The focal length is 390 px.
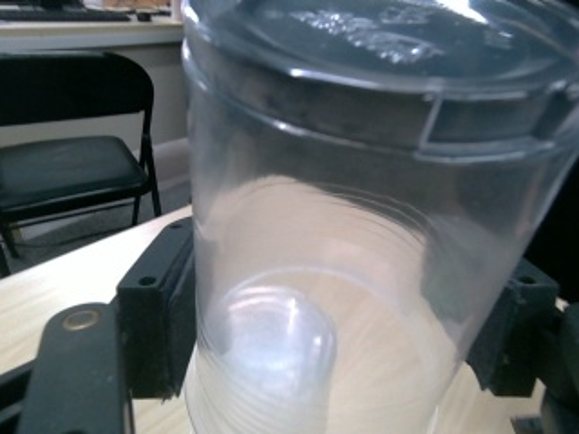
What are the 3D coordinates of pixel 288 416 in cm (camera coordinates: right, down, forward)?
(0.0, 3.9, 7.7)

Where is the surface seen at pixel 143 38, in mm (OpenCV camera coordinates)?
(-523, -641, 1393)

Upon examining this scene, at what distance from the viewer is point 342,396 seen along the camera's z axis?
0.075 meters

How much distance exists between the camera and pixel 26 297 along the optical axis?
38.1 centimetres

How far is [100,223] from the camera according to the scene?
1.507 metres

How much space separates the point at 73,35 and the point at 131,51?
0.821ft

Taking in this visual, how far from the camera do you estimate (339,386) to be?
7.4 centimetres

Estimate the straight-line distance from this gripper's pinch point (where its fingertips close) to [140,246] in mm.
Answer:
399

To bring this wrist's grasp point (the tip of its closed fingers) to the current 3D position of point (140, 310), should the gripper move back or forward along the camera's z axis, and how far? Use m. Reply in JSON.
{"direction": "back", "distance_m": 0.043}

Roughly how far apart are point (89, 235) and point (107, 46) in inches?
26.61

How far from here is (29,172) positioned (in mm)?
1046

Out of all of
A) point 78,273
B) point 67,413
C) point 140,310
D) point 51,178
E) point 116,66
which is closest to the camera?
point 67,413

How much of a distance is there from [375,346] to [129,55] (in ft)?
5.402

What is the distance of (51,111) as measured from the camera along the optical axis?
35.49 inches

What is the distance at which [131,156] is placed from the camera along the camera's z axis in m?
1.207

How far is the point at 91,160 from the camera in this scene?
3.748 ft

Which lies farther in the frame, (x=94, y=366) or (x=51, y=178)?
(x=51, y=178)

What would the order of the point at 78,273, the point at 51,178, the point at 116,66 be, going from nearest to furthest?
the point at 78,273, the point at 116,66, the point at 51,178

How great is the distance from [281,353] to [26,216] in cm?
110.4

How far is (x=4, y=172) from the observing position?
103.4 cm

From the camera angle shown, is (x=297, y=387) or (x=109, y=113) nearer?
(x=297, y=387)

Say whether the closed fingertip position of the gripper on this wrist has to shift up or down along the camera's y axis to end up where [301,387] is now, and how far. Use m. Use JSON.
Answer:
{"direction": "down", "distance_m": 0.025}

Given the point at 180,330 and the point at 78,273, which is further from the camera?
the point at 78,273

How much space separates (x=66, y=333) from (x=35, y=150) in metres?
1.325

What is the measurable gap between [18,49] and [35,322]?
3.810ft

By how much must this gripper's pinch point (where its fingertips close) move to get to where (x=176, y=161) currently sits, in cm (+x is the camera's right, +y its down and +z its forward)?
(-54.7, -27.1, 175.0)

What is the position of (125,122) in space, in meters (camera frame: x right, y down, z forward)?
(-0.629, -0.365, 1.492)
